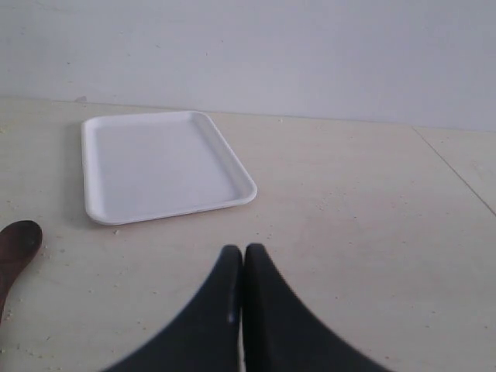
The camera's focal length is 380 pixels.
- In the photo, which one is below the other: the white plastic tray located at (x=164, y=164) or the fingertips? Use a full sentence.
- In the photo, the fingertips are below the white plastic tray located at (x=164, y=164).
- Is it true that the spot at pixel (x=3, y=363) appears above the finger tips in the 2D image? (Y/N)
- N.
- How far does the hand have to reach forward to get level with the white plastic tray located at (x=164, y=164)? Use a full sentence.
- The gripper's remaining advance to be level with the white plastic tray located at (x=164, y=164) is 38.6 centimeters.
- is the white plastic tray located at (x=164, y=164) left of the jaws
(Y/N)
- Y.
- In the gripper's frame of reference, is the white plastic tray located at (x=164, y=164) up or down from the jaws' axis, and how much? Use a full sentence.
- The up/down move of the end effector in its own frame that lines it up with the white plastic tray located at (x=164, y=164) is 10.1 centimeters down.
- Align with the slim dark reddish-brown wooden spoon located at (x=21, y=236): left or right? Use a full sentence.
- In this image, the slim dark reddish-brown wooden spoon located at (x=21, y=236) sits on the gripper's left.
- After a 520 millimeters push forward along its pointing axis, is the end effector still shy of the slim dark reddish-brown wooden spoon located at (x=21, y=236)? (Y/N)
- N.
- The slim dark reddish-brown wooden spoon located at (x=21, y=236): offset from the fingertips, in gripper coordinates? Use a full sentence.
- Using the gripper's own axes, the move from the fingertips to the slim dark reddish-brown wooden spoon located at (x=21, y=236) is 20.6 centimeters to the left, 11.1 centimeters down and 21.5 centimeters forward.
